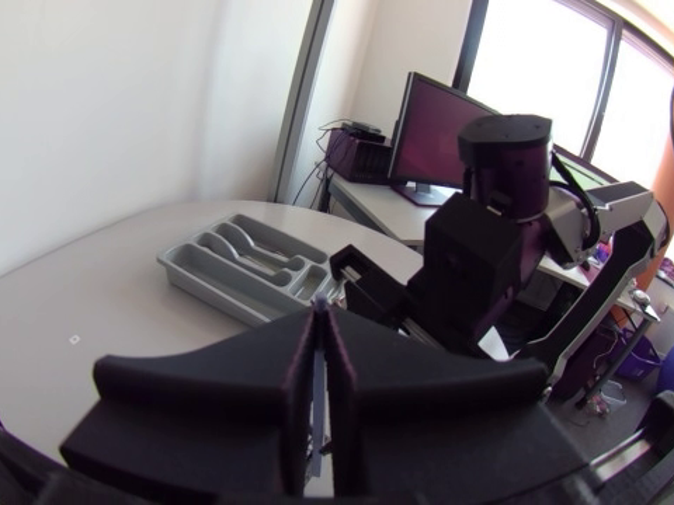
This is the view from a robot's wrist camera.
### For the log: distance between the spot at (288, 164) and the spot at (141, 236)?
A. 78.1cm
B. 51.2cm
B

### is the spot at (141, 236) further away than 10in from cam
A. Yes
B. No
A

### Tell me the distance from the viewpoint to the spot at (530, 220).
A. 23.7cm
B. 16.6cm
B

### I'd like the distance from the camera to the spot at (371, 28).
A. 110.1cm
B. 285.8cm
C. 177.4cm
C

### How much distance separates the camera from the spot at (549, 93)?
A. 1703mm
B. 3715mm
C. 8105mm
A

